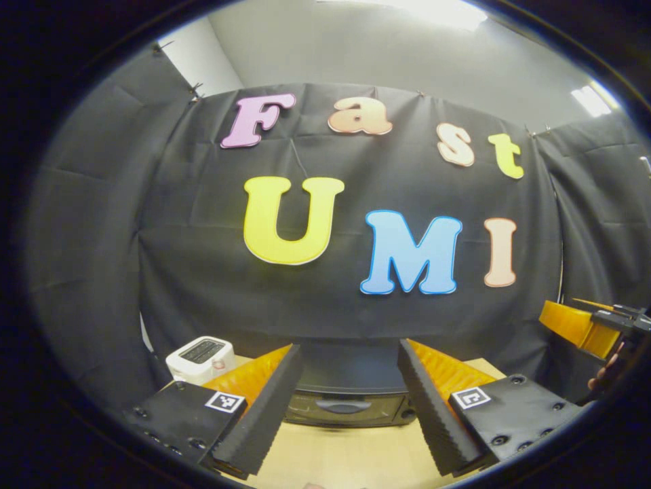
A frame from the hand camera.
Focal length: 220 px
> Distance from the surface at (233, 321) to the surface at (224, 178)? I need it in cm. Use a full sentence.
A string stretched from the surface at (224, 178) to the surface at (233, 321) would measure 64.3 cm.
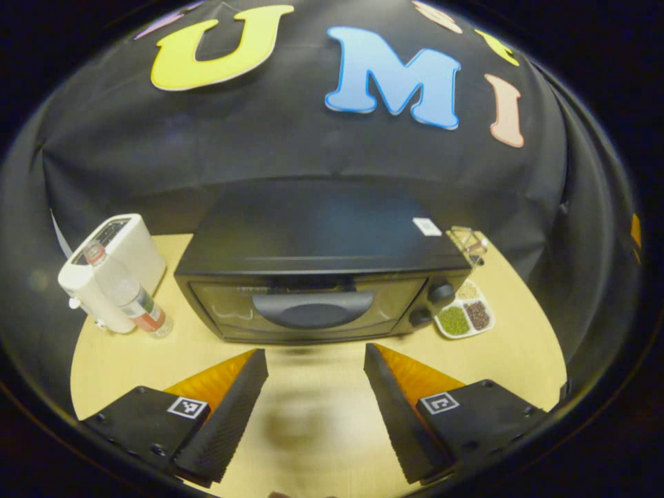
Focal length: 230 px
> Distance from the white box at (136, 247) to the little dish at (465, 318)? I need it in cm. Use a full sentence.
A string stretched from the little dish at (465, 318) to the white box at (136, 247) would measure 70.2 cm.
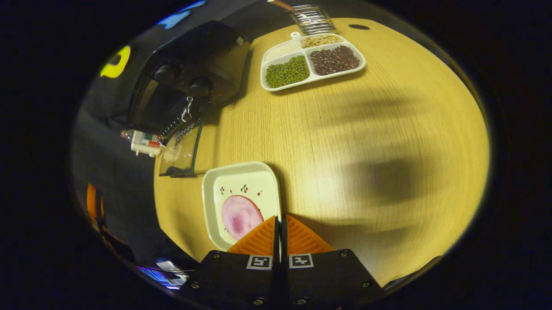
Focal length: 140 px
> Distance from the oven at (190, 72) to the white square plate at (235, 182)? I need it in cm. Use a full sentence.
A string stretched from the white square plate at (235, 182) to the oven at (190, 72) would measure 19.1 cm.
